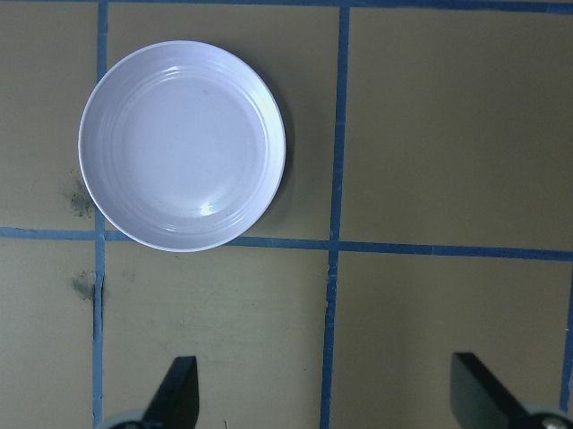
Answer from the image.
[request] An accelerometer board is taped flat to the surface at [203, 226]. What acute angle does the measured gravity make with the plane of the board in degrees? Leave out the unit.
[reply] 63
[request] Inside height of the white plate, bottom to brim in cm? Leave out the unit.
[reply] 2.2
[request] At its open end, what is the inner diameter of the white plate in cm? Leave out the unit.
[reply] 19.1
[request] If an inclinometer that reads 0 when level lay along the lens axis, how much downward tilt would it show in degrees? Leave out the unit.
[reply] 85
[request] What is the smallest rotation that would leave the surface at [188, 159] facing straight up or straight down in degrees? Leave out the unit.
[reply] 1
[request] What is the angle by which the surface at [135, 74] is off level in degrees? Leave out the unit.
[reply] 38
